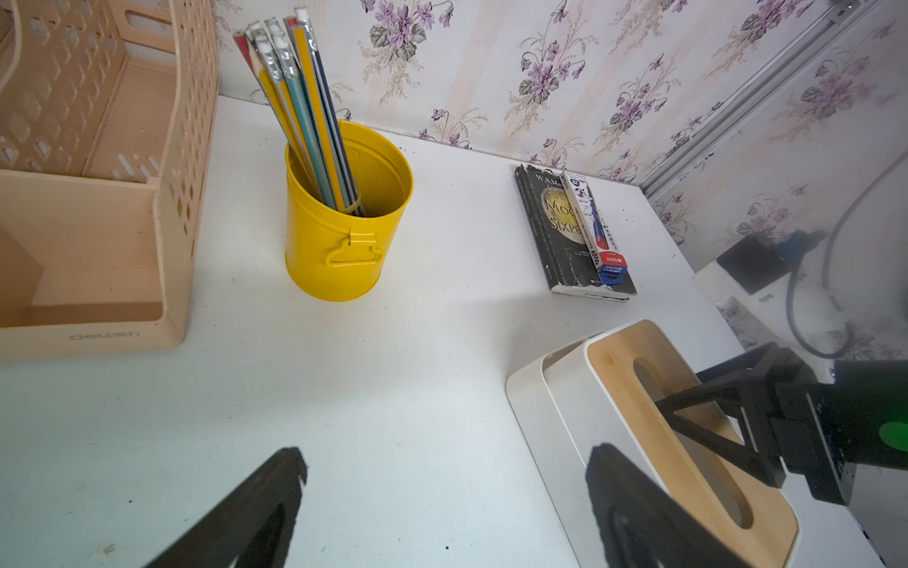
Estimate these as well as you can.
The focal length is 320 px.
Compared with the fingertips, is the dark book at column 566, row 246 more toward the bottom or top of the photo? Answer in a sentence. The dark book at column 566, row 246 is nearer the top of the photo than the fingertips.
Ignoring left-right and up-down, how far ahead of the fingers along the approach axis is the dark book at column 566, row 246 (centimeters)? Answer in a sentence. The gripper's remaining advance to be level with the dark book at column 566, row 246 is 37.2 cm.
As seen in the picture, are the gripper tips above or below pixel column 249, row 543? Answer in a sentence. The gripper tips appear above pixel column 249, row 543 in the picture.
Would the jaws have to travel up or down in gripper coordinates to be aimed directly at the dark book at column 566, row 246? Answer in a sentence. In gripper coordinates, pointing straight at the dark book at column 566, row 246 requires the gripper to move down.
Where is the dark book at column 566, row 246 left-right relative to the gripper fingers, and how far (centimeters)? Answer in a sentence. Laterally, the dark book at column 566, row 246 lies away from the gripper tips by 17.2 cm to the right.
